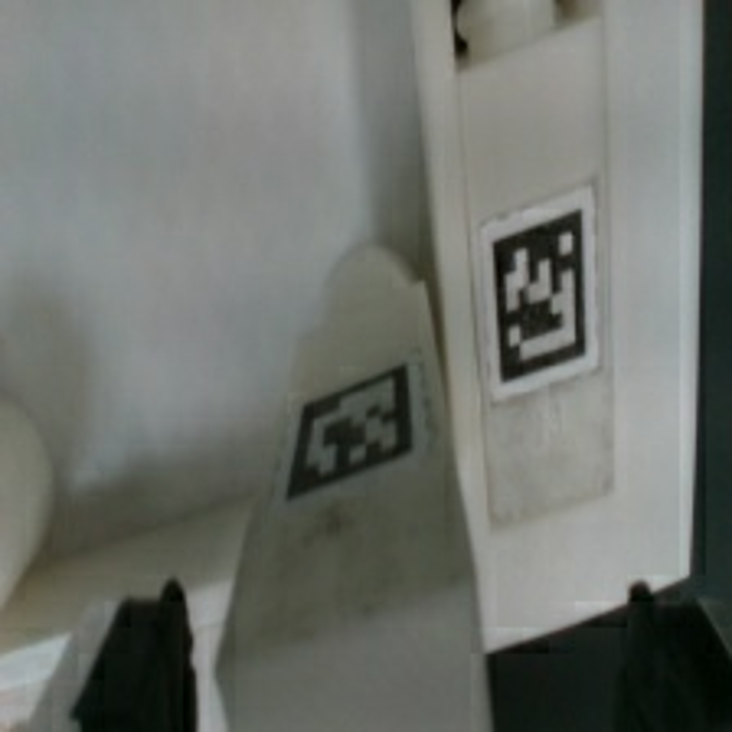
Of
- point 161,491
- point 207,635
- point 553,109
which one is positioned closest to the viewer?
point 553,109

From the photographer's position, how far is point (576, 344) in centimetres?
12.4

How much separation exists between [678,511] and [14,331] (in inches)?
7.15

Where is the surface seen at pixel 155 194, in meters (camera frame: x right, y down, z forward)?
(-0.058, -0.025, 0.140)

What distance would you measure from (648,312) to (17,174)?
0.529 ft

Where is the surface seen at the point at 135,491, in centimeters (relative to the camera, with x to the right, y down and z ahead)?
(-7.1, 2.2, 15.7)

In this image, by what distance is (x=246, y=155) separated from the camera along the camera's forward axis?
13.8 cm

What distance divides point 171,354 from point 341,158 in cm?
5.8

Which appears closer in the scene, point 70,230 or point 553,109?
point 553,109

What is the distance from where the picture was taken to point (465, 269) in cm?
12.0

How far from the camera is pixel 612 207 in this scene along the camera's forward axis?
0.116m

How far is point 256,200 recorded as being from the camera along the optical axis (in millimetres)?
140

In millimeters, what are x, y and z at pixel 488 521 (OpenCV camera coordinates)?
(30, 23, 133)

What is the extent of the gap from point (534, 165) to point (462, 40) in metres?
0.023

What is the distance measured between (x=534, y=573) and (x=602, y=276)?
47 mm

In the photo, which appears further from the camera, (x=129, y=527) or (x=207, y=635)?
(x=129, y=527)

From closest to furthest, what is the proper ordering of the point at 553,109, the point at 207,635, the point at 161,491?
the point at 553,109 < the point at 207,635 < the point at 161,491

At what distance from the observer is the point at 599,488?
5.18 inches

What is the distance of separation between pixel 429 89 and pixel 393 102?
26 millimetres

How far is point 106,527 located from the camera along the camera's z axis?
159 mm

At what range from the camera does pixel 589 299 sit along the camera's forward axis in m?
0.121

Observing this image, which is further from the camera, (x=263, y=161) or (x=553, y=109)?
(x=263, y=161)

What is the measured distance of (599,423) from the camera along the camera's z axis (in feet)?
0.419
